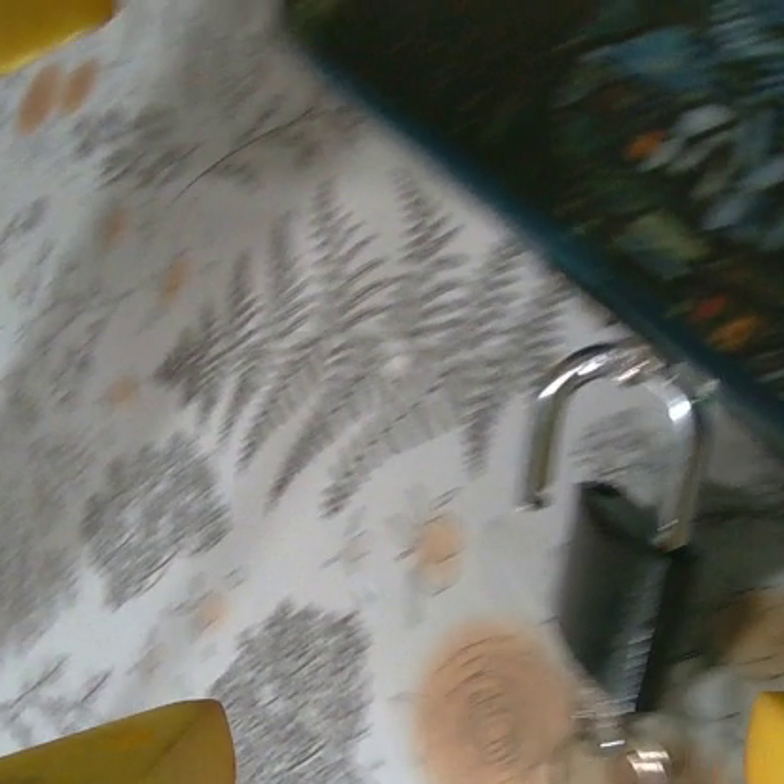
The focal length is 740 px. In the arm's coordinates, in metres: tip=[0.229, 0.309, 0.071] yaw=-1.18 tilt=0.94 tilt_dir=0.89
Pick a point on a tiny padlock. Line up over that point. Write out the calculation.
Tiny padlock: at (625, 578)
Spot straight below the gripper: (646, 729)
Error right in the picture ≈ 0.006 m, after correcting for the viewing angle (in raw pixels, the point is left of the landing spot)
Error up in the picture ≈ 0.025 m
Picture right, in the arm's axes = (cos(yaw), sin(yaw)) = (cos(-1.18), sin(-1.18)) = (0.381, -0.925)
Picture up, in the arm's axes = (-sin(yaw), cos(yaw)) = (0.925, 0.381)
Move = error right * picture right + error up * picture up = 0.006 * (0.381, -0.925) + 0.025 * (0.925, 0.381) = (0.025, 0.004) m
New position = tip + move = (0.229, 0.309) + (0.025, 0.004) = (0.254, 0.313) m
Length of the move = sqrt(0.025^2 + 0.004^2) = 0.025 m
Lined up before moving (within 0.02 m)? 0.025 >= 0.02, so no
